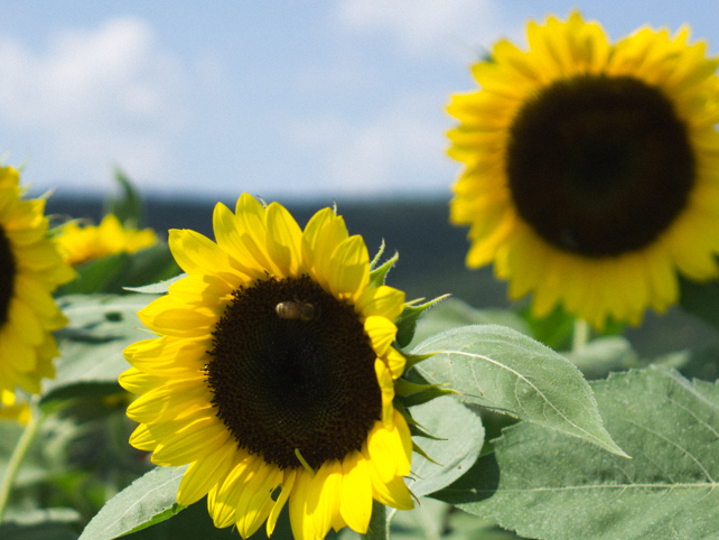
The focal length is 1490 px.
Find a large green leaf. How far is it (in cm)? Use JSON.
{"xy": [684, 480], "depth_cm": 62.1}
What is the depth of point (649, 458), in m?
0.625
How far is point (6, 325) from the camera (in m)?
0.861
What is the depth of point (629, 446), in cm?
62.7
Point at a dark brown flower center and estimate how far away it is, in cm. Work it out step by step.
Location: (292, 373)
Edges: (255, 281), (328, 459)
Apparent size = √((328 - 255)² + (459 - 281)²) = 192 px
Actual size ≈ 8.0 cm
Distance from the camera = focal length × actual size / apparent size = 1490 × 8.0 / 192 = 62.1 cm
